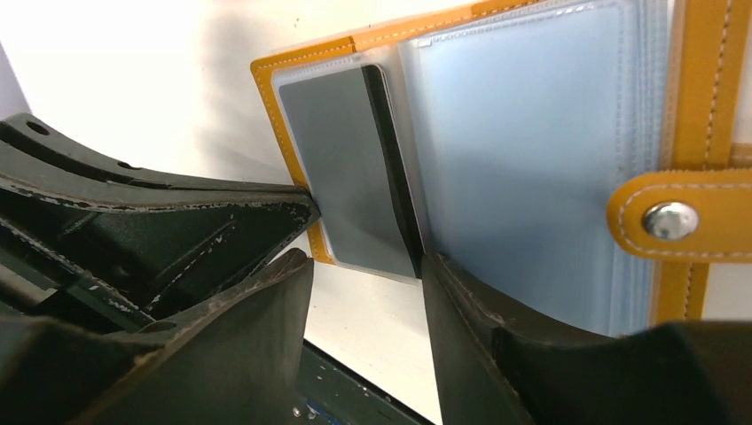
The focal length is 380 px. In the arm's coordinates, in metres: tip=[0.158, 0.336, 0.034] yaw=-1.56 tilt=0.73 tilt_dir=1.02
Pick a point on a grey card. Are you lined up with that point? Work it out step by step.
Grey card: at (346, 168)
Where the gripper would land if it went straight down: (391, 238)
Gap right in the image ~ -0.024 m
Gap up in the image ~ 0.025 m
Image right, in the arm's axes = (cos(yaw), sin(yaw)) = (cos(-1.56), sin(-1.56)) = (0.011, -1.000)
Image up, in the arm's axes = (-sin(yaw), cos(yaw)) = (1.000, 0.011)
Move = gap right * image right + gap up * image up = -0.024 * (0.011, -1.000) + 0.025 * (1.000, 0.011) = (0.025, 0.024) m
Target = tip + move = (0.158, 0.336) + (0.025, 0.024) = (0.183, 0.360) m
Distance to move = sqrt(0.025**2 + 0.024**2) = 0.035 m
Lined up (within 0.02 m)? 0.035 >= 0.02, so no
